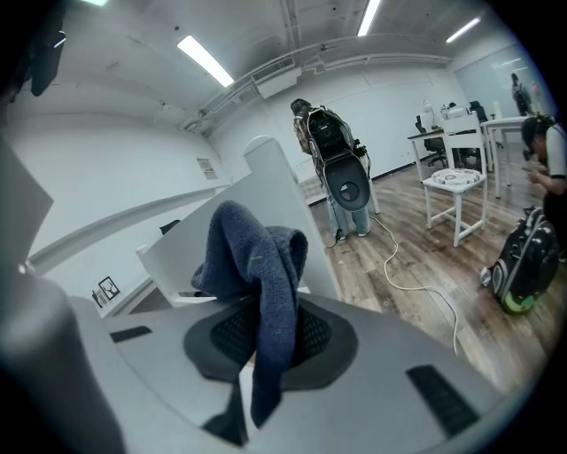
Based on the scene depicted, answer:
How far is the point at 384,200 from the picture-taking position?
5.512ft

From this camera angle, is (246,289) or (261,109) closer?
(246,289)

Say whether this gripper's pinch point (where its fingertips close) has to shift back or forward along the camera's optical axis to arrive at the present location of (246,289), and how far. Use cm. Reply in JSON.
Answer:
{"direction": "back", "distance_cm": 3.5}

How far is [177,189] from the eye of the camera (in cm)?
186.6

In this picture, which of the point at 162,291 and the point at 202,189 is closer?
the point at 162,291

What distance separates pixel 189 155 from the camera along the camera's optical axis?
2307 millimetres

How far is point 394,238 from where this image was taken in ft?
3.289

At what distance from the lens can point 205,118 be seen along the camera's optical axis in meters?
2.401

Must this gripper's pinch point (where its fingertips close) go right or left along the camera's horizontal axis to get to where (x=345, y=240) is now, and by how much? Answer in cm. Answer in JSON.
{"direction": "right", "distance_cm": 73.6}

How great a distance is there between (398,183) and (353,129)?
1.578m

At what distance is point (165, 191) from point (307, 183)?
6.698ft

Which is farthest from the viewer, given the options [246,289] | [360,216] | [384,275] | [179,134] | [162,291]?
[179,134]

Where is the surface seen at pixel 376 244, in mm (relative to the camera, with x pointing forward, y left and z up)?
(1064, -901, -155)

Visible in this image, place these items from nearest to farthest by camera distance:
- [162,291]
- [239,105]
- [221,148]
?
[162,291] < [239,105] < [221,148]

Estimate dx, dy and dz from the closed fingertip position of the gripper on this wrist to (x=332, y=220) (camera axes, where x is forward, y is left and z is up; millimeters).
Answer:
(1317, -607, 130)

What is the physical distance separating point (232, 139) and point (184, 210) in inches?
89.13

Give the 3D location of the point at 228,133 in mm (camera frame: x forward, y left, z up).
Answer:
(2970, 1302, 2442)

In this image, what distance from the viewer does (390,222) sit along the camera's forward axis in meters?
1.220

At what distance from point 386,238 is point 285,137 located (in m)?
2.948

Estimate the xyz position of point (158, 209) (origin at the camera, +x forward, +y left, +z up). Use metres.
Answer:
(1.554, 1.730, 0.255)

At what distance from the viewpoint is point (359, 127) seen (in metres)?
2.357

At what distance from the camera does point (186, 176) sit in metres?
2.118

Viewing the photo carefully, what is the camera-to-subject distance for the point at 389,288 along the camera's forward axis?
66.6 centimetres

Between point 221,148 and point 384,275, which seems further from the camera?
point 221,148

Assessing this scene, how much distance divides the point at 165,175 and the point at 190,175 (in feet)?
1.842

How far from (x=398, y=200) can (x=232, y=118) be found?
394.6 cm

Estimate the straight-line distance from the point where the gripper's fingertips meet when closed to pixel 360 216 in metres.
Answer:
1.428
